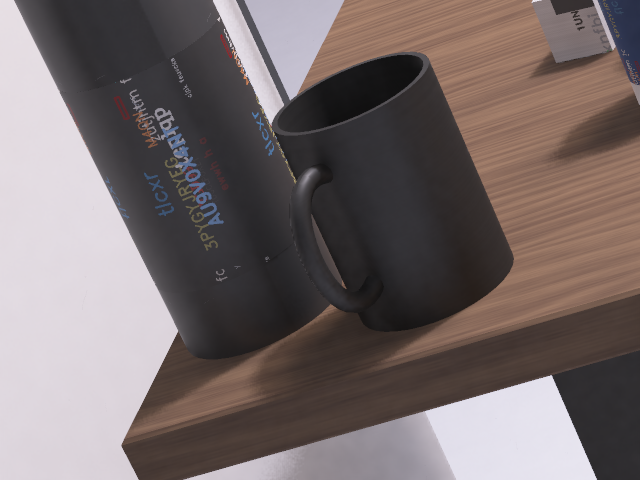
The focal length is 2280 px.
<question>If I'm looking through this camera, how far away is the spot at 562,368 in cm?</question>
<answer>104.5 cm</answer>
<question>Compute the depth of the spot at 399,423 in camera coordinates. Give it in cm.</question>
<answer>191.5 cm</answer>
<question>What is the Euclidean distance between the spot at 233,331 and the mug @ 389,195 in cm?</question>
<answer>12.9 cm</answer>
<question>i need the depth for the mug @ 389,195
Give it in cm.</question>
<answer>105.6 cm</answer>
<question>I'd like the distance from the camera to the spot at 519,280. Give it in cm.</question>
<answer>108.3 cm</answer>
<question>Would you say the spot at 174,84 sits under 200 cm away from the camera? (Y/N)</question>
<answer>Y</answer>
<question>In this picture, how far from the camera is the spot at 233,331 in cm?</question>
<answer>113.7 cm</answer>
